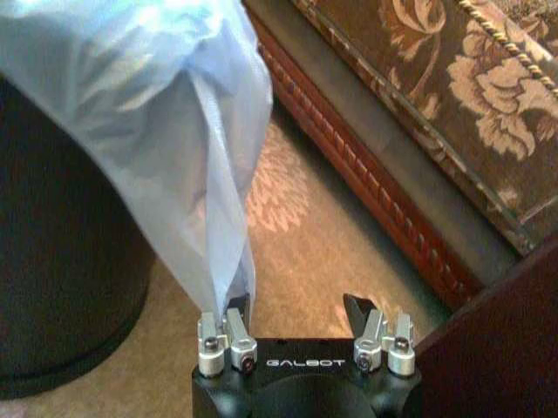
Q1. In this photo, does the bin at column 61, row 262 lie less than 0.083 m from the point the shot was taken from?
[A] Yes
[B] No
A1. B

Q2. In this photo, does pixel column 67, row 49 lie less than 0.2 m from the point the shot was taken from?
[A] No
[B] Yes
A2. B

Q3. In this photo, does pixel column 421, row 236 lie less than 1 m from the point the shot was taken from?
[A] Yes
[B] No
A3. A

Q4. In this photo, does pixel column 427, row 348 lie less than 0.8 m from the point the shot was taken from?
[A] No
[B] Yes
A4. B

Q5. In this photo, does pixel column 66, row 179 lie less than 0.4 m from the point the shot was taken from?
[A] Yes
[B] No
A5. A

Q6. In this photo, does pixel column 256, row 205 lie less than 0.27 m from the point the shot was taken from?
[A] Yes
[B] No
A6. B

